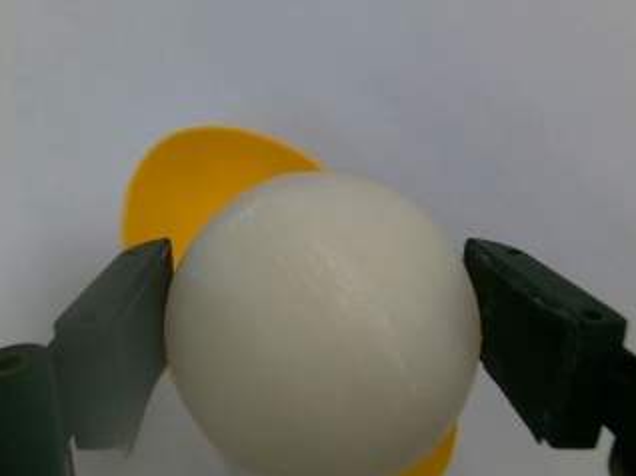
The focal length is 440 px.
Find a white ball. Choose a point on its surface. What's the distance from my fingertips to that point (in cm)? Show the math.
Where the fingertips would meet: pixel (313, 265), depth ≈ 11.2 cm
White ball: pixel (323, 321), depth ≈ 7.7 cm
Forward = object depth − fingertip depth = 7.7 − 11.2 = -3.5 cm
Right of the fingertips ≈ -0.1 cm
Down from the fingertips ≈ 0.8 cm
Total distance = √(forward² + right² + down²) = √((-3.5)² + (-0.1)² + 0.8²) = 3.6 cm
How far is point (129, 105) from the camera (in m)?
0.22
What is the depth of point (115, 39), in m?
0.23
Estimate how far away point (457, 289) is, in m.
0.09
